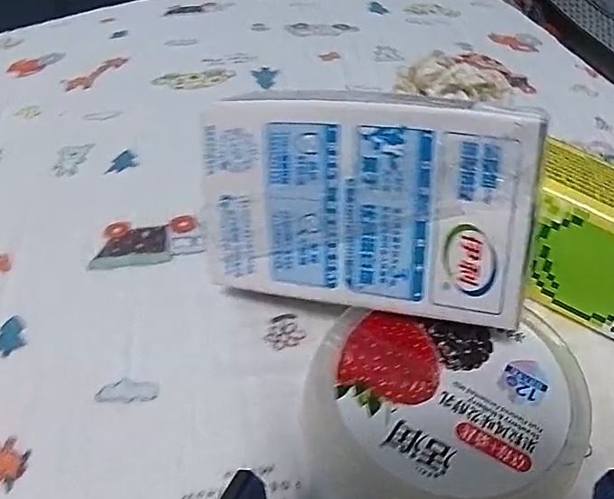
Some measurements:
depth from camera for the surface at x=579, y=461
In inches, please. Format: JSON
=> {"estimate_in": 5.8}
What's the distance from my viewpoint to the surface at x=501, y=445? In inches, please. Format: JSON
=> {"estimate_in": 5.7}
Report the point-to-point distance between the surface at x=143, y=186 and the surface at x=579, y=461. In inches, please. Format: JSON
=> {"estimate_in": 8.6}
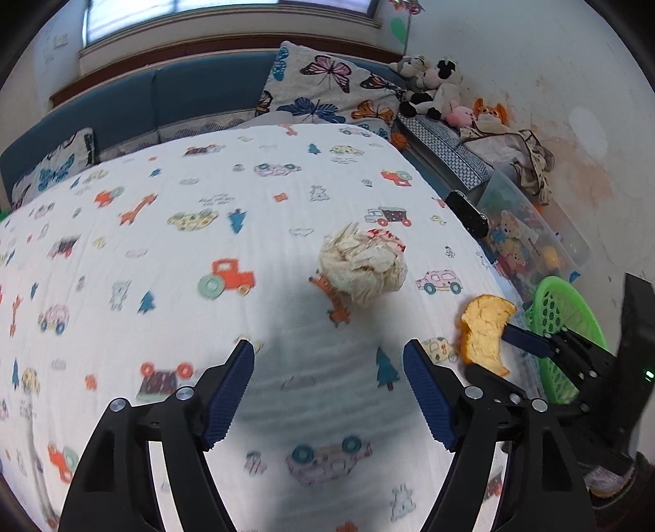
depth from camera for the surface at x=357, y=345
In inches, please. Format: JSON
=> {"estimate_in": 6.9}
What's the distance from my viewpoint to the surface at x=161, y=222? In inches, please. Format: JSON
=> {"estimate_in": 7.9}
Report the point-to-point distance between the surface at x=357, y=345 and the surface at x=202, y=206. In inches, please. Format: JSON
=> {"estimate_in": 7.6}
